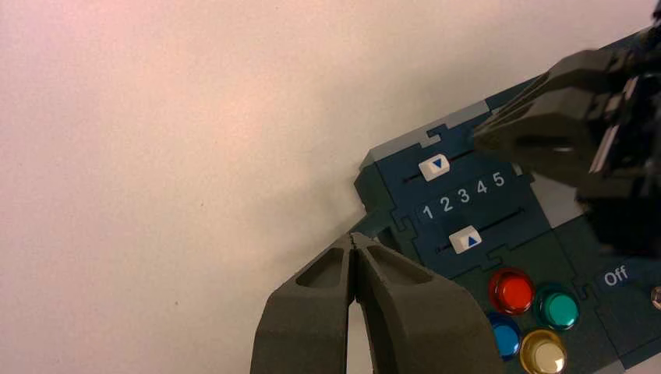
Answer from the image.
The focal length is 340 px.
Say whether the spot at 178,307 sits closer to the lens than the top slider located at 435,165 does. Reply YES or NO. NO
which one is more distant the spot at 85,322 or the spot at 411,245 the spot at 85,322
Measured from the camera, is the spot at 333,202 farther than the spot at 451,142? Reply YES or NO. YES
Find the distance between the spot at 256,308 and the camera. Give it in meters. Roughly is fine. 0.32 m
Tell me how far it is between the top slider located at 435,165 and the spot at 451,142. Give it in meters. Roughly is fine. 0.03 m
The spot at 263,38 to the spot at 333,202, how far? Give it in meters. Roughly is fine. 0.18 m
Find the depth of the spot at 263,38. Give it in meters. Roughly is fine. 0.35 m
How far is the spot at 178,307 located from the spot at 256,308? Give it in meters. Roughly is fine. 0.07 m
